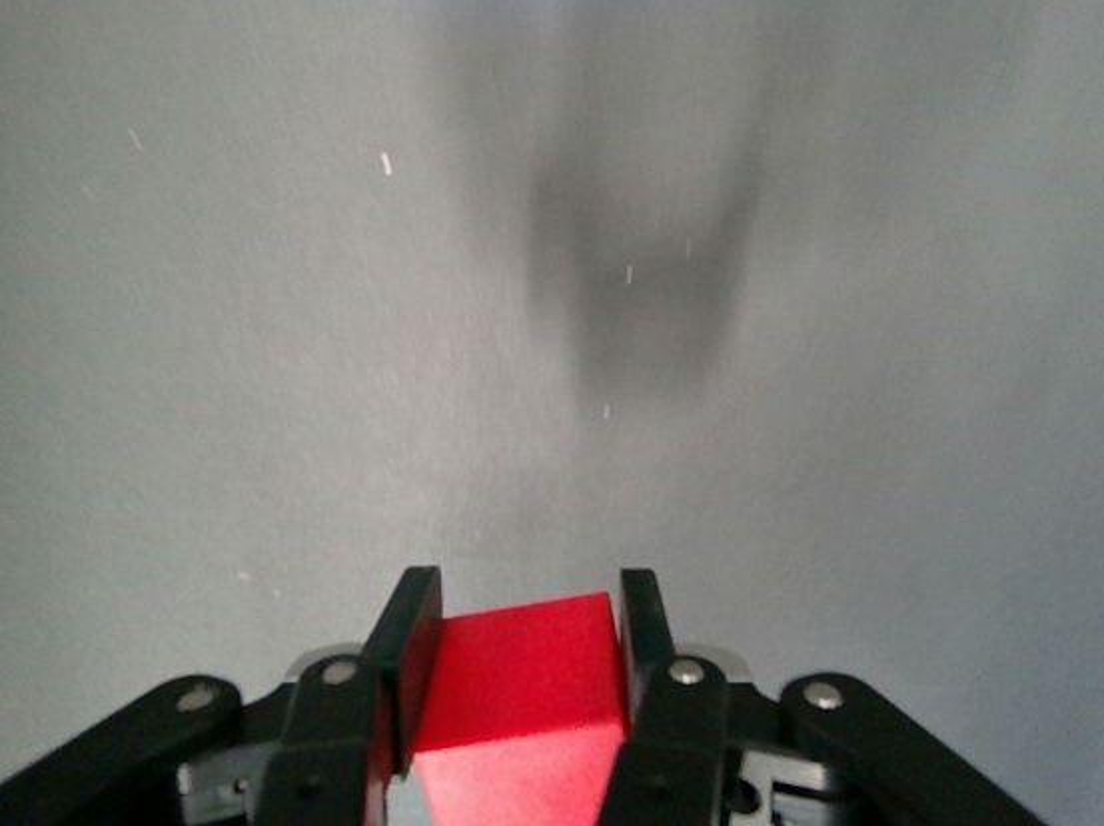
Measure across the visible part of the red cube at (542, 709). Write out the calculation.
Actual span ~ 3.4 cm
Opposite edges: (424, 709), (625, 709)
Apparent span = 625 - 424 = 201 px
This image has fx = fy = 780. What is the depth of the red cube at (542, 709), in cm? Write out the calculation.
Distance from the camera = focal length * actual span / apparent span = 780 * 3.4 / 201 = 13.2 cm
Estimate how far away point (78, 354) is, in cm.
22.0
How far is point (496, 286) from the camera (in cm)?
21.1
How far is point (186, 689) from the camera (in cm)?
11.0
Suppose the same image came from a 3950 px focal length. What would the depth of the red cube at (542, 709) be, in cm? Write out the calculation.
Distance from the camera = focal length * actual span / apparent span = 3950 * 3.4 / 201 = 66.8 cm
